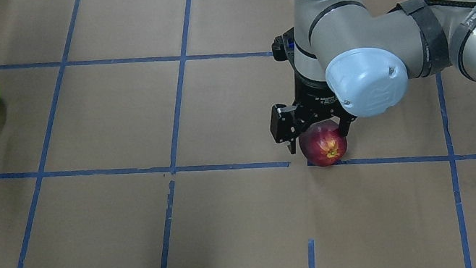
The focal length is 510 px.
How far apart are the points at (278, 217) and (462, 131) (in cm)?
36.0
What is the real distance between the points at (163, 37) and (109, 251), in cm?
44.8
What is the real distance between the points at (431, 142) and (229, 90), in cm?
38.3
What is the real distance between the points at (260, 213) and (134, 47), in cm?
44.0
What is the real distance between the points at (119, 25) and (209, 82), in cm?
24.6
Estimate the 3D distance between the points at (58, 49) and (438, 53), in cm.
80.7
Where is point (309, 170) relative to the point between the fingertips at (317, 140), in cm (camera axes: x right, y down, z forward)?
-1.2, 5.0, 5.0
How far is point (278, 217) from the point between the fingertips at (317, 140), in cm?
14.4
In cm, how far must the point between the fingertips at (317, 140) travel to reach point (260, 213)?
15.8
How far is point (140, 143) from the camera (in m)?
0.919
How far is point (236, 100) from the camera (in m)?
0.947
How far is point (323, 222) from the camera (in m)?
0.837
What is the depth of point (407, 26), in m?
0.521
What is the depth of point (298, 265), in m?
0.811
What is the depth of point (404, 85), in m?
0.522
